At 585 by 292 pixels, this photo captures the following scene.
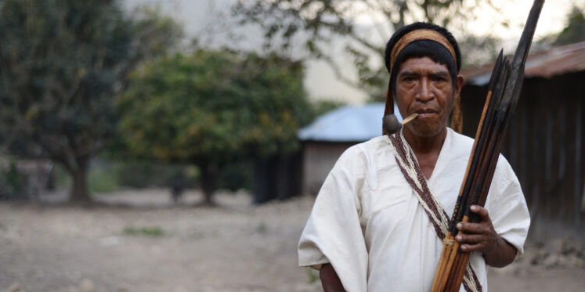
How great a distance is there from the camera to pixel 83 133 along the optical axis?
55.8ft

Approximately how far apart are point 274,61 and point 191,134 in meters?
9.12

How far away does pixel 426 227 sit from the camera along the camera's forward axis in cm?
154

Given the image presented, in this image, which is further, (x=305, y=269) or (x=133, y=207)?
(x=133, y=207)

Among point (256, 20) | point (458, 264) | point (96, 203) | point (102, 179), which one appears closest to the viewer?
point (458, 264)

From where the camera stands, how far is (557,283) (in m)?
5.56

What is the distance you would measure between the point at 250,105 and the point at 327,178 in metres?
15.1

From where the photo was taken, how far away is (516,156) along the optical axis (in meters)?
7.58

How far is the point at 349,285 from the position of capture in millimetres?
1526

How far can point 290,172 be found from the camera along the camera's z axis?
20.6 m

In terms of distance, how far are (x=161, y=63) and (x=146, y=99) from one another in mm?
1316

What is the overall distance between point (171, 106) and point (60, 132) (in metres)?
4.03

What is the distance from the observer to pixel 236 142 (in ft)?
51.7

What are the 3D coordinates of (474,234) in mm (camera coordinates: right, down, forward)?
(523, 255, 1449)

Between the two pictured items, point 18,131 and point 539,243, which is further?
point 18,131

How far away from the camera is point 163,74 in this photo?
16363 millimetres

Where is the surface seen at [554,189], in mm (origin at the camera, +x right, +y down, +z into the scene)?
(3720, 624, 7157)

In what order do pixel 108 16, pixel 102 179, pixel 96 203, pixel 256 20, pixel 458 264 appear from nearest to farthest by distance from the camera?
pixel 458 264, pixel 256 20, pixel 108 16, pixel 96 203, pixel 102 179

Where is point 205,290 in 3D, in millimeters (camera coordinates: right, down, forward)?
(-958, 1597, 5552)

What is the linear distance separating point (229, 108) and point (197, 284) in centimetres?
1082

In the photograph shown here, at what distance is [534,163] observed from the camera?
7.35 meters

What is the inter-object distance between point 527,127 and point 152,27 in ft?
43.1
